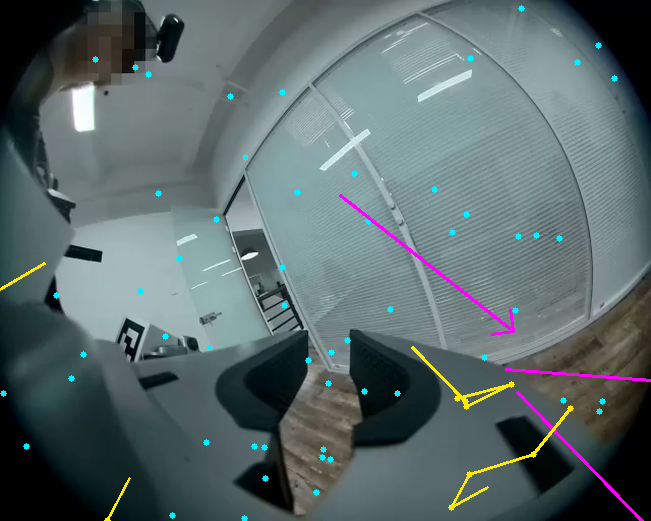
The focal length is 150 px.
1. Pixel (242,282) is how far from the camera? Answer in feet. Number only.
7.6
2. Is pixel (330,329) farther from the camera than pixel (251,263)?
No.
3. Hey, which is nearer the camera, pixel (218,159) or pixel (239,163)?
pixel (239,163)
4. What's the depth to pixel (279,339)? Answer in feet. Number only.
0.3
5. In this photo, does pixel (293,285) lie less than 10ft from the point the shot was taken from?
Yes.
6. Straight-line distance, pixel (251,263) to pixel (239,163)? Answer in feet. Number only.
7.1
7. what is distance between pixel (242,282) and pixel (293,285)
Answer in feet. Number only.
4.0
